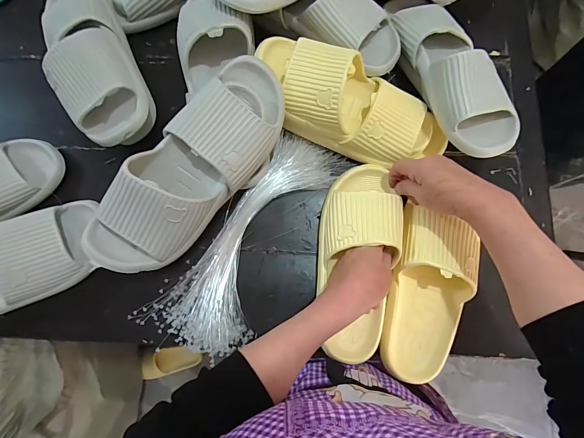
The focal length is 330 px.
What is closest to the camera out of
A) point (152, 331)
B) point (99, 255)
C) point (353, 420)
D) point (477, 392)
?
point (353, 420)

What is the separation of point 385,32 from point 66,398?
1.12 meters

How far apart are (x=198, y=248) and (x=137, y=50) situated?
34.2 centimetres

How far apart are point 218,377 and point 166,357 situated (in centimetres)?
98.7

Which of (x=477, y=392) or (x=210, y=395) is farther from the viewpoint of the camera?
(x=477, y=392)

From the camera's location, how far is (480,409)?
124.0 cm

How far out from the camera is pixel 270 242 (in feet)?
1.54

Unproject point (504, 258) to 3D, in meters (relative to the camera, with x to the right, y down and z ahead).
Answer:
(0.218, 0.041, 0.339)

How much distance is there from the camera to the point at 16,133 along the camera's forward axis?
541 millimetres

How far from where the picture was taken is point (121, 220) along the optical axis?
0.39 meters

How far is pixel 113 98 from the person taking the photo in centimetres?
44.0

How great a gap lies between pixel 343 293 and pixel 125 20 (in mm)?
540

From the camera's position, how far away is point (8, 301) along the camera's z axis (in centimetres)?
41.6

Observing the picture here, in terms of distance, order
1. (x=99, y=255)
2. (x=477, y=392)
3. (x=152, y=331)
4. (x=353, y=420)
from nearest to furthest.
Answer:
1. (x=353, y=420)
2. (x=99, y=255)
3. (x=152, y=331)
4. (x=477, y=392)

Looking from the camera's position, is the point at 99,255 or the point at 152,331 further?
the point at 152,331

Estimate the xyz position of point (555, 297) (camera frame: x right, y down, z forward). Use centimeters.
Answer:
(23.8, 7.1, 29.7)

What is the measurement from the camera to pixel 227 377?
34.7 centimetres

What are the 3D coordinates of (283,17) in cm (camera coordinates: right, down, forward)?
(-1.3, -30.2, 49.3)

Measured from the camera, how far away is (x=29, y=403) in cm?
76.6

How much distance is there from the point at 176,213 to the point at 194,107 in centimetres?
13.1

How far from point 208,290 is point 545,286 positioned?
37.1cm

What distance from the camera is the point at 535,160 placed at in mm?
504

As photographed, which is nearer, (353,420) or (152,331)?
(353,420)
